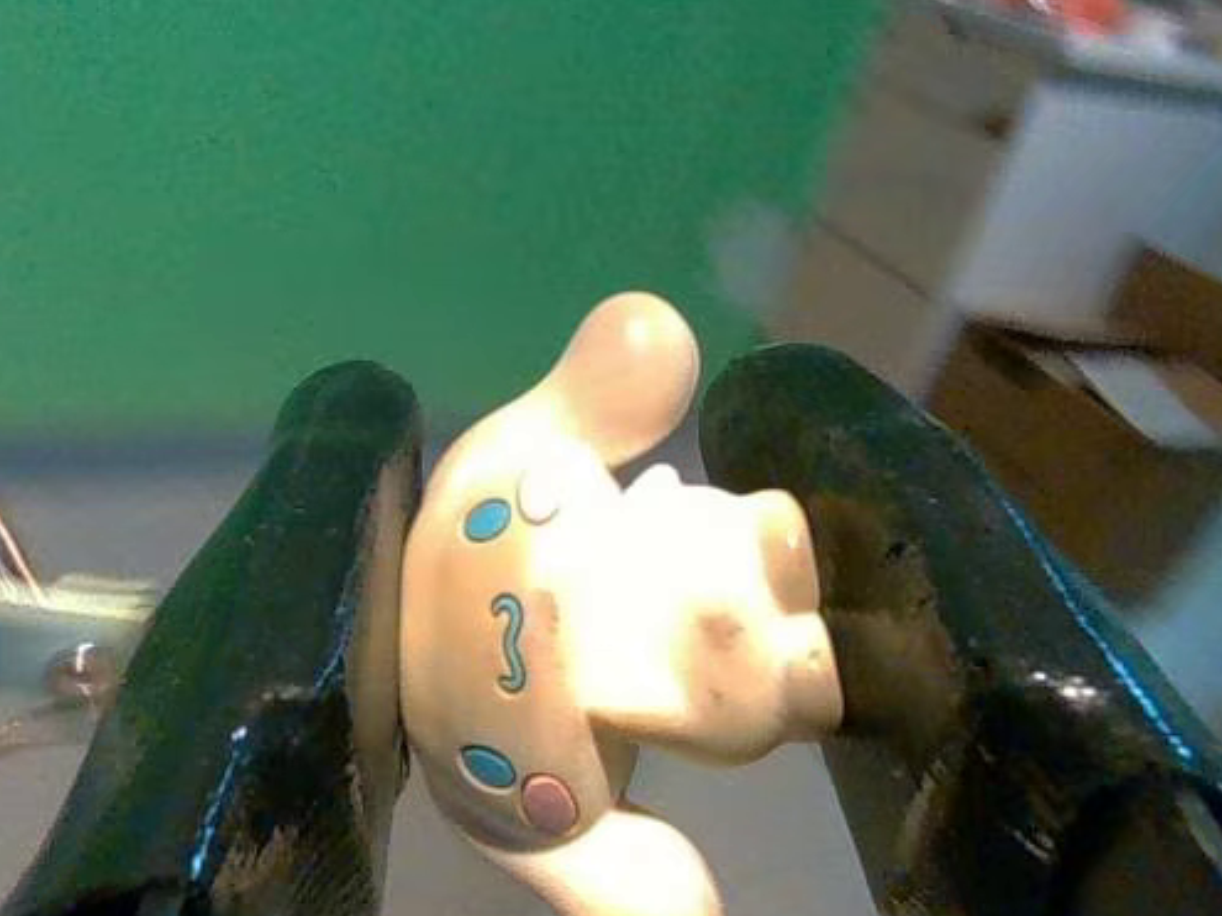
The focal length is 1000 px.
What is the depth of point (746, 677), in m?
0.070
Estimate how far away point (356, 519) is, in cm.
6.8
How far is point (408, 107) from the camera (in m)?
0.346
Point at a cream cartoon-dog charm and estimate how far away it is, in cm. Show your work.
Position in the image: (586, 616)
Edge pixels: (450, 819), (789, 499)
Size in pixels = √((789 − 450)² + (819 − 499)²) = 466 px
True size ≈ 3.6 cm
Distance from the camera = focal length × true size / size in pixels = 1000 × 3.6 / 466 = 7.7 cm
